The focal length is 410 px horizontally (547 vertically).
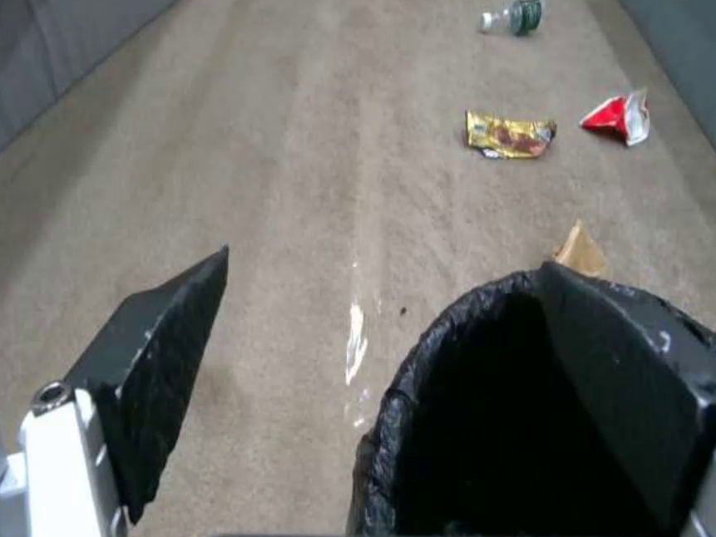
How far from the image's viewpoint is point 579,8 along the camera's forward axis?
120.2 centimetres

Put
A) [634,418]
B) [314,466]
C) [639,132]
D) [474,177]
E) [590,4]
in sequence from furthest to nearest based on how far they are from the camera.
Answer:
[590,4], [639,132], [474,177], [314,466], [634,418]

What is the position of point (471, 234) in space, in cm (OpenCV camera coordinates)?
(18.5, -4.2, 66.4)

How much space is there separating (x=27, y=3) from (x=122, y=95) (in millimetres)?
163

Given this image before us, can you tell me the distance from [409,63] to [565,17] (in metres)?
0.559

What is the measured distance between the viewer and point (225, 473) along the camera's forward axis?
43.8 centimetres

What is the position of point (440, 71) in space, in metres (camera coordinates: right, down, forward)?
(0.188, -0.333, 0.924)

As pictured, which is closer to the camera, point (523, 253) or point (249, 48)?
point (523, 253)

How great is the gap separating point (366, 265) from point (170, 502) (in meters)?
0.338

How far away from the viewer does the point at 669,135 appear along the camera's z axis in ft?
2.917

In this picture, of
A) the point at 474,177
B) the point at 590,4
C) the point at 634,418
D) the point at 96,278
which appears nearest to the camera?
the point at 634,418

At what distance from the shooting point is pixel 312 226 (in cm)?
63.6

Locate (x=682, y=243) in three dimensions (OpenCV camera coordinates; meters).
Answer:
(0.562, -0.032, 0.706)

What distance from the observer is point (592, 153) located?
2.699 ft

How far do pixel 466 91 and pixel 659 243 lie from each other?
42.5cm

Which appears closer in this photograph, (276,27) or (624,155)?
(624,155)

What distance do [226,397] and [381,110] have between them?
0.527 meters

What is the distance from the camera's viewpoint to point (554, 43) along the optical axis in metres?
1.063

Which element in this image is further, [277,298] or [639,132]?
[639,132]

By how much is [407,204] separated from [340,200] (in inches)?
4.45

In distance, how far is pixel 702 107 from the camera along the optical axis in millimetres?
917

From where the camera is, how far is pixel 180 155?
0.687 meters

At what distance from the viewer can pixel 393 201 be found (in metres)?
0.684
